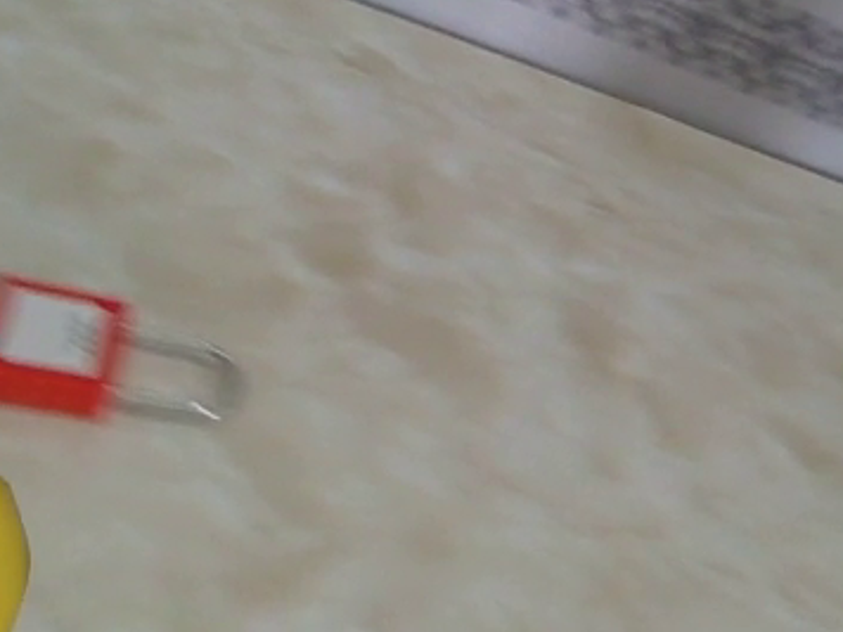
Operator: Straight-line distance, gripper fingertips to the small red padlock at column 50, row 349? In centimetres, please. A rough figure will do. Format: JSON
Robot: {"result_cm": 25}
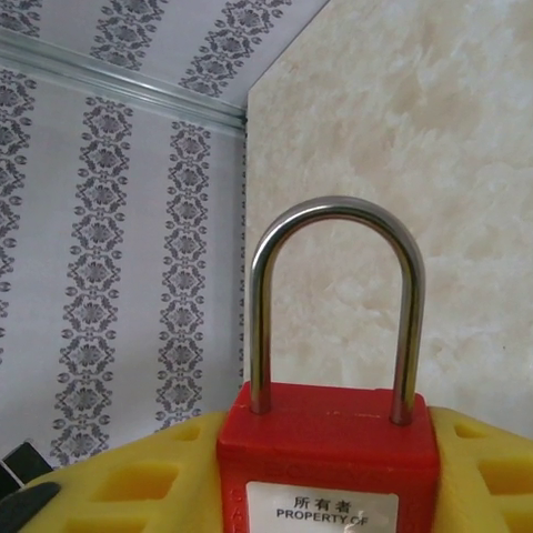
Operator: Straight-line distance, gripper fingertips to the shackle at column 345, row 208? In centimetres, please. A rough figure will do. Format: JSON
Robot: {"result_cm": 5}
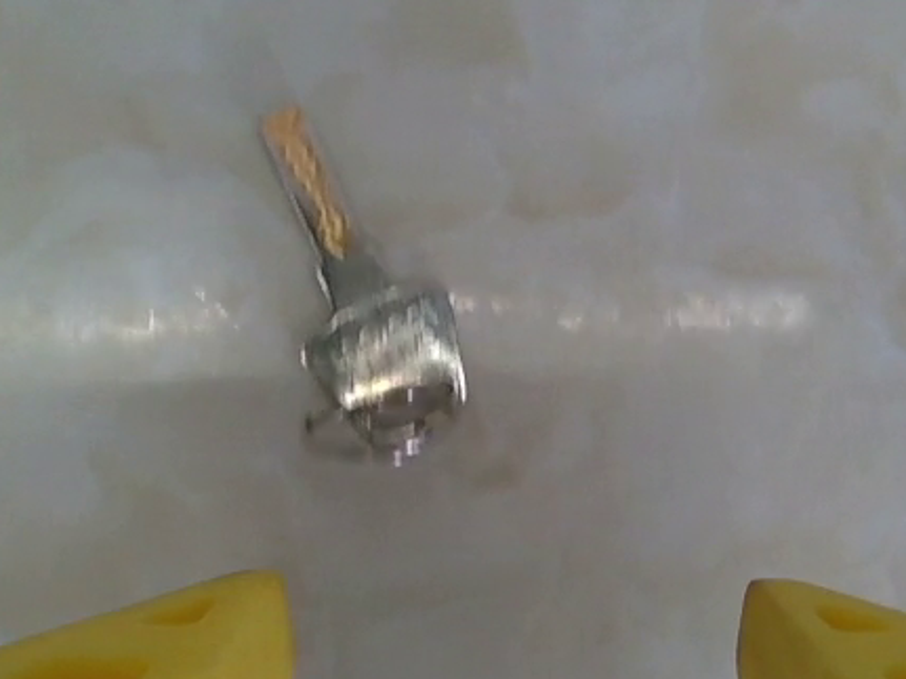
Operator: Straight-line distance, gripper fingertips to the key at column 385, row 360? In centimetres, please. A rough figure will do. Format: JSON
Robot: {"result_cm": 5}
